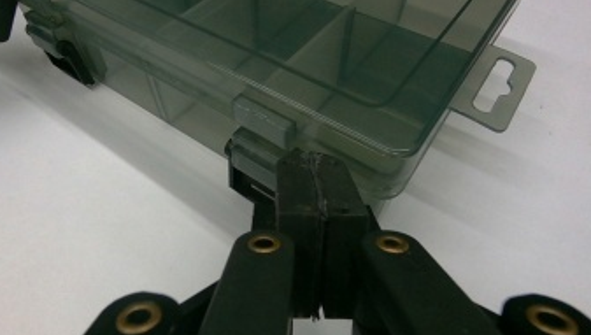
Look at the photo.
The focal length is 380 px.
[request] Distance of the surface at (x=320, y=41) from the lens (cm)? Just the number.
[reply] 13.5
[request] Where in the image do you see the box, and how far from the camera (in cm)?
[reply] (x=272, y=21), 18.1 centimeters
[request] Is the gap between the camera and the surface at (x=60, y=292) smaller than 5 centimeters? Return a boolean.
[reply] false
